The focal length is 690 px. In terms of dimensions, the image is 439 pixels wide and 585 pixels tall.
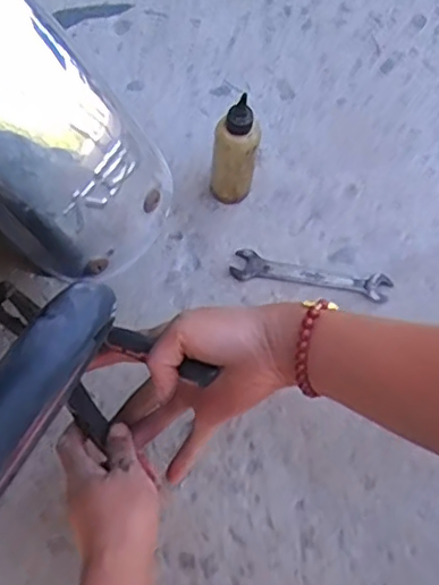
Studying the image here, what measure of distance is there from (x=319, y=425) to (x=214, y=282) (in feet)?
0.51

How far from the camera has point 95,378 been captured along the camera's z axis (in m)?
0.60

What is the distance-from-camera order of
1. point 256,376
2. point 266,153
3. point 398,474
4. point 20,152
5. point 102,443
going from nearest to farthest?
1. point 20,152
2. point 256,376
3. point 102,443
4. point 398,474
5. point 266,153

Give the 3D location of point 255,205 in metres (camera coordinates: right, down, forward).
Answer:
(0.034, -0.082, 0.651)

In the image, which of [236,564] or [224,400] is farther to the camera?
[236,564]

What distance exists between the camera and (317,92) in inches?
27.73

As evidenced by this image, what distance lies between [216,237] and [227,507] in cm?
23.6

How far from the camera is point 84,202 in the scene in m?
0.37

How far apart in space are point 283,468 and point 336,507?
0.05 meters

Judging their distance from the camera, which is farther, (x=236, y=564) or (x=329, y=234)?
(x=329, y=234)

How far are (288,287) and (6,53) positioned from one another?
33.2cm

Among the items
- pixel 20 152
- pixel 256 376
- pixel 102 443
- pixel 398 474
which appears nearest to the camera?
pixel 20 152

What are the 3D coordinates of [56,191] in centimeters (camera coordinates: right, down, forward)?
(-8.6, -5.3, 35.5)

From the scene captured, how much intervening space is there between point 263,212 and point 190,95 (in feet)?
0.50

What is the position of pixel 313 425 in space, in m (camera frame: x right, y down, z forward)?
(0.080, 0.113, 0.603)

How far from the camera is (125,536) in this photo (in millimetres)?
437

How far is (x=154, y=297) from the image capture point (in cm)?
62.8

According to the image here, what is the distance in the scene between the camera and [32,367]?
0.31 metres

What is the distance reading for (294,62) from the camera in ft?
2.33

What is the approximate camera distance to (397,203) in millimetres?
666

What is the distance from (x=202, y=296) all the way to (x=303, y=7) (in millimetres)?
347

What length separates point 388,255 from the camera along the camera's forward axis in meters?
0.64

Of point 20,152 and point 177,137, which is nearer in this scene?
point 20,152
